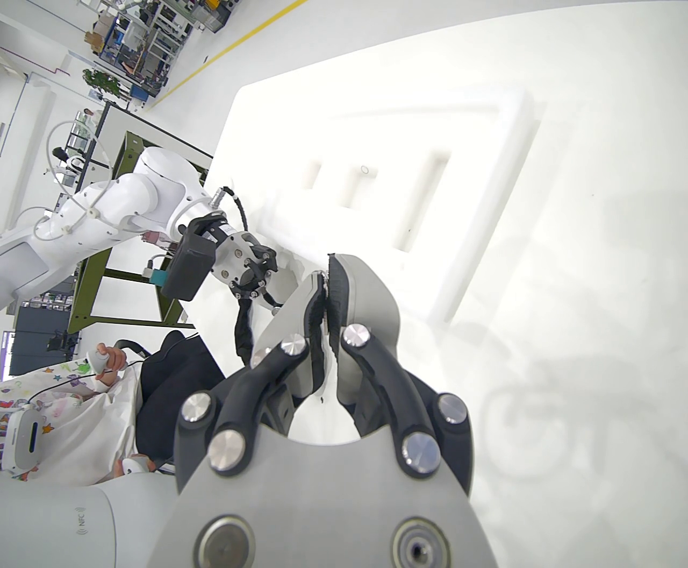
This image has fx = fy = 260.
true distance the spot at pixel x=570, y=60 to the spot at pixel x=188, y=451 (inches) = 14.2
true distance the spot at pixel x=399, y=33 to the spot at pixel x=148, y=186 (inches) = 55.6
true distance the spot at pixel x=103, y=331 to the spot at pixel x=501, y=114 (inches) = 208.4
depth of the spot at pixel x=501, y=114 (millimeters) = 195
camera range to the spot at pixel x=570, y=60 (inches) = 7.5
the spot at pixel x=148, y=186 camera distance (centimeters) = 32.5
